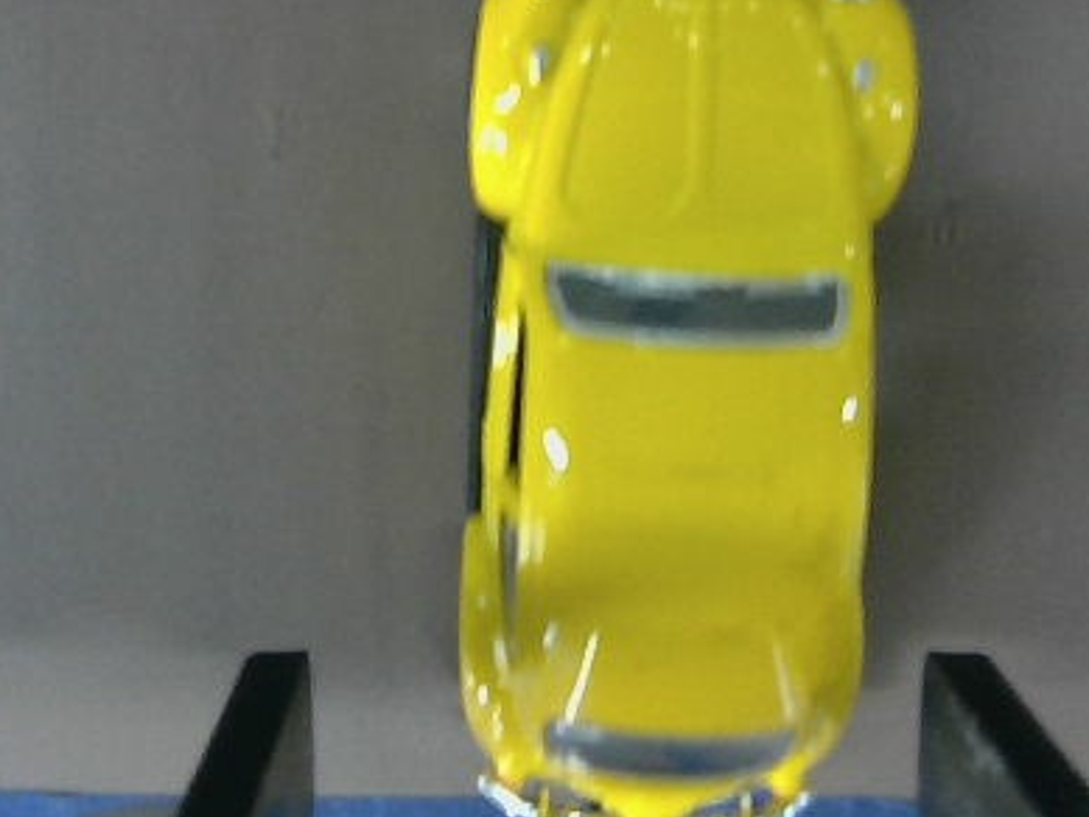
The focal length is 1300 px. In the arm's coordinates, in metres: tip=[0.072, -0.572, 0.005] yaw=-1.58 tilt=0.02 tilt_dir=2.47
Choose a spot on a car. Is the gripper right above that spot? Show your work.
Car: pixel (692, 132)
Spot straight below the gripper: (612, 708)
Offset right in the image ≈ 0.008 m
Offset up in the image ≈ 0.072 m
Image right, in the arm's axes = (cos(yaw), sin(yaw)) = (cos(-1.58), sin(-1.58)) = (-0.009, -1.000)
Image up, in the arm's axes = (-sin(yaw), cos(yaw)) = (1.000, -0.009)
Move = offset right · image right + offset up · image up = 0.008 · (-0.009, -1.000) + 0.072 · (1.000, -0.009) = (0.072, -0.009) m
New position = tip + move = (0.072, -0.572) + (0.072, -0.009) = (0.144, -0.581) m
Length of the move = √(0.072² + (-0.009)²) = 0.073 m
Lined up (within 0.02 m)? 0.073 ≥ 0.02, so no
